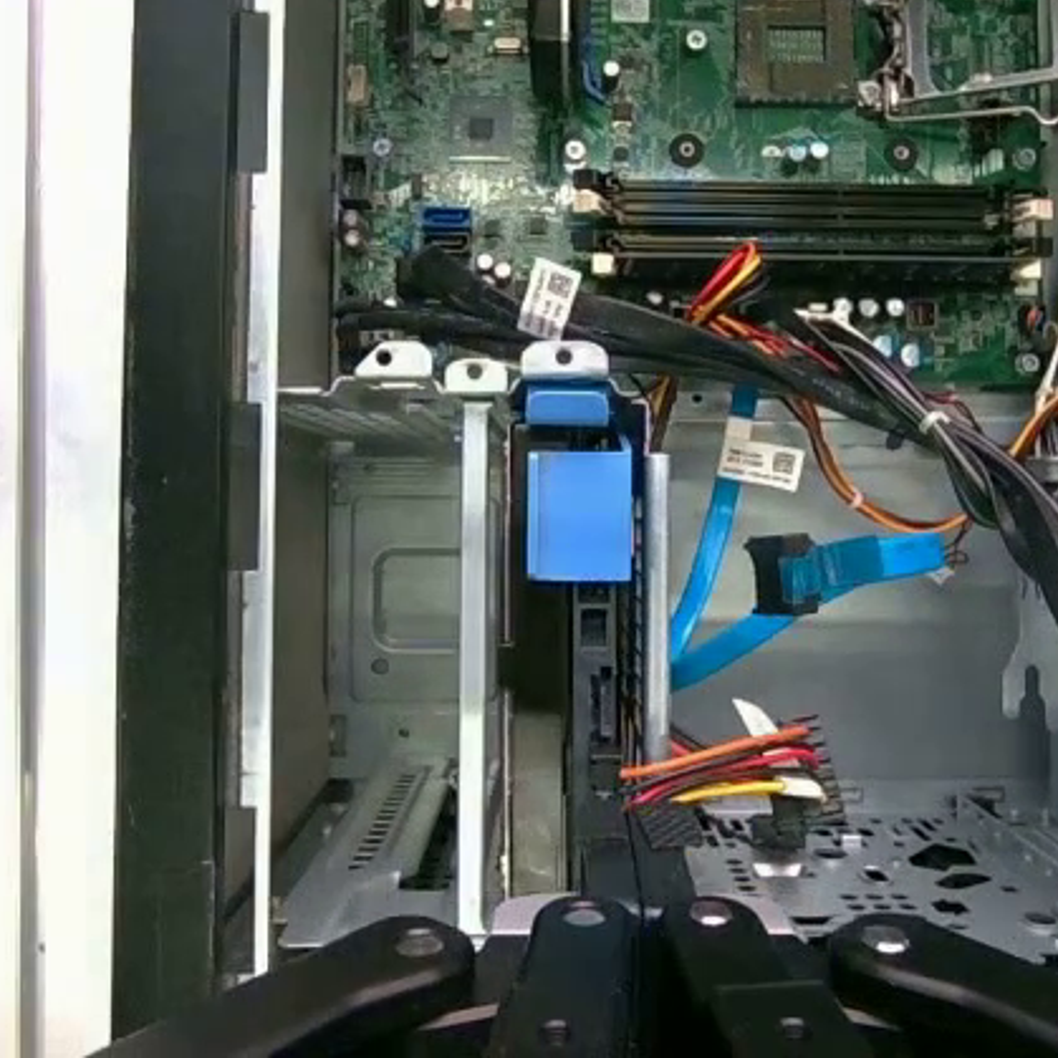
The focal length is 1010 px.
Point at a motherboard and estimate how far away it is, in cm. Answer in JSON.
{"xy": [630, 61], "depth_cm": 34.8}
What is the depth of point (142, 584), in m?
0.18
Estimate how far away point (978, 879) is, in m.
0.29
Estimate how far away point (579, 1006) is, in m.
0.09
